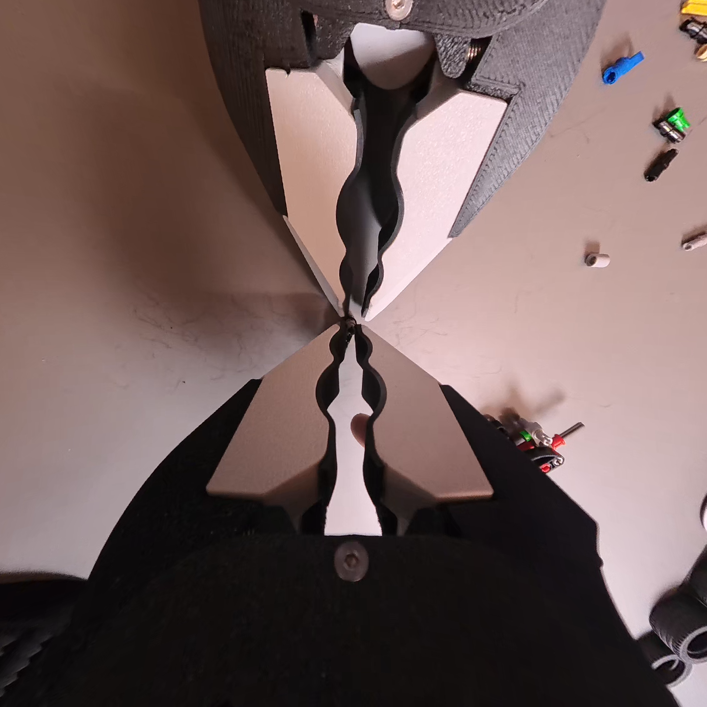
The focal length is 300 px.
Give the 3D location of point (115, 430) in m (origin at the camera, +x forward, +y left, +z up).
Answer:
(0.173, 0.139, -0.045)

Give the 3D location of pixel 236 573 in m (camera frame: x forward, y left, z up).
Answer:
(0.048, 0.019, -0.036)

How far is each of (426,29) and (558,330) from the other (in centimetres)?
16.7

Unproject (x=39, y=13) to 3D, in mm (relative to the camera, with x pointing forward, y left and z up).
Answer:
(126, 134, 145)

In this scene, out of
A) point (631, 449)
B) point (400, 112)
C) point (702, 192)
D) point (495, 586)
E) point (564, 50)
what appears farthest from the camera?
point (631, 449)

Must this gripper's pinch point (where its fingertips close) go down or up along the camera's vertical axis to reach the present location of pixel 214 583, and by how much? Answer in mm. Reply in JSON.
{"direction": "down", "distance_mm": 51}

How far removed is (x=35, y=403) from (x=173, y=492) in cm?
17.2

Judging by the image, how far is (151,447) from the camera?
0.581 ft

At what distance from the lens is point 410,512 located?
0.232 ft

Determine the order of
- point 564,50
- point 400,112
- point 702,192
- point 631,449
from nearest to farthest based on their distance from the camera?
point 564,50 → point 400,112 → point 702,192 → point 631,449

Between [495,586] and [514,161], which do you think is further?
[514,161]

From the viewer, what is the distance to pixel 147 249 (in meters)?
0.152

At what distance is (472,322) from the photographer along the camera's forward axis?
0.573ft

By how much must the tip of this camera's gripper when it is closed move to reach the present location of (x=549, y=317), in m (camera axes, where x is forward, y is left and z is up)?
(0.025, -0.117, 0.007)

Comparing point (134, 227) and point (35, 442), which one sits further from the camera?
point (35, 442)

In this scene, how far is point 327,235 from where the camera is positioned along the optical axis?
0.372ft

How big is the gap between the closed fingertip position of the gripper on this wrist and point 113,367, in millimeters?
135

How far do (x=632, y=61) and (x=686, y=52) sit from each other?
3.7 centimetres

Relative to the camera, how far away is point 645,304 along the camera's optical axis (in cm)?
18.0

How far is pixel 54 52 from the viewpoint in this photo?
0.426ft

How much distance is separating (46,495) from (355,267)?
0.229 metres

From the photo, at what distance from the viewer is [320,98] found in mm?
81

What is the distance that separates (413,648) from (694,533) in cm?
33.1

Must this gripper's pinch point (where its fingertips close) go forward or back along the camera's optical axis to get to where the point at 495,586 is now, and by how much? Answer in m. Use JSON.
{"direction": "back", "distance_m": 0.106}

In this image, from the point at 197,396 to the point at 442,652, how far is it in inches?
6.60

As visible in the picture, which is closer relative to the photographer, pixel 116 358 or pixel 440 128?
pixel 440 128

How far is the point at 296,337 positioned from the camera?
16.9 cm
